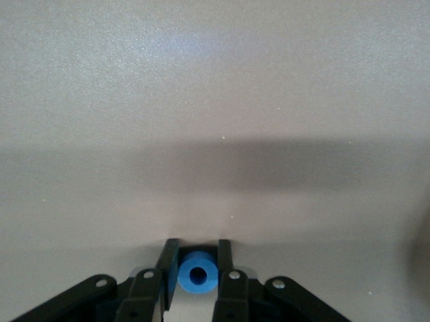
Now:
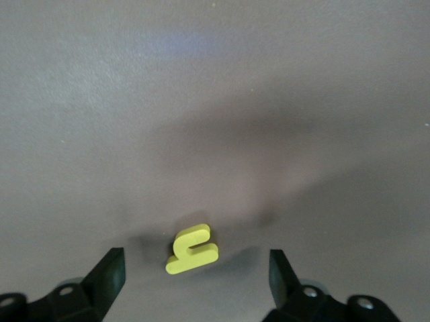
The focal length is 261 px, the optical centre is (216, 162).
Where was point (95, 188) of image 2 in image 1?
[59, 249]
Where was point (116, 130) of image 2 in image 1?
[98, 207]
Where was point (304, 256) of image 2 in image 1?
out of view
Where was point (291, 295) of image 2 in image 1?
on the gripper
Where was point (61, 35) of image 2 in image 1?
[78, 111]
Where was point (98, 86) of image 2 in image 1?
[95, 165]
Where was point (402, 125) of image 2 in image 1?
[351, 286]
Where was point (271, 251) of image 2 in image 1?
on the gripper
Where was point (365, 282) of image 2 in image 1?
out of view
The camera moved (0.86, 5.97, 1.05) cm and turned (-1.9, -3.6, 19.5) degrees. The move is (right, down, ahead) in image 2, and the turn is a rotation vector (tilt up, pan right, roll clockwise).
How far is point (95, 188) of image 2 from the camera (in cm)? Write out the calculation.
In image 1: (59, 249)
Lens distortion: small
Without the rotation = (59, 249) rotated by (1.9, 3.6, -19.5) degrees = (117, 280)
Disparity in y = 280 - 188 = 92 px
Pixels from centre = 280 - 162 = 118 px
Depth = (focal length * move down - pixels from centre * move ahead) / disparity = (261 * 5.97 - 118 * 1.05) / 92 = (1558.17 - 123.9) / 92 = 1434.27 / 92 = 15.6 cm
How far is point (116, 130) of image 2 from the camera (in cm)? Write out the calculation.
In image 1: (98, 207)
Lens distortion: small
Without the rotation = (98, 207) rotated by (1.9, 3.6, -19.5) degrees = (137, 230)
Disparity in y = 230 - 130 = 100 px
Pixels from centre = 230 - 162 = 68 px
Depth = (focal length * move down - pixels from centre * move ahead) / disparity = (261 * 5.97 - 68 * 1.05) / 100 = (1558.17 - 71.4) / 100 = 1486.77 / 100 = 14.9 cm
